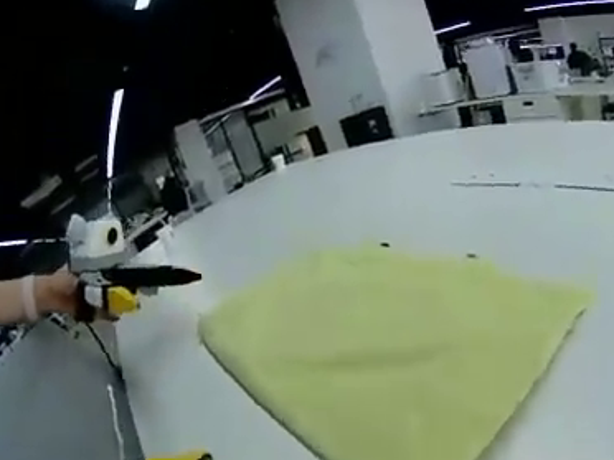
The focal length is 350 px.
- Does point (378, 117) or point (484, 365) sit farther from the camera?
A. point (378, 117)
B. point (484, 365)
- A
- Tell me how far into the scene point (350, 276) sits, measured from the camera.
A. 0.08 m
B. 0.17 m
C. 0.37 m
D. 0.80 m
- C
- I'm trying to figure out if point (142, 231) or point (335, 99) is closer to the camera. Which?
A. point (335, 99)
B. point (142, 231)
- A
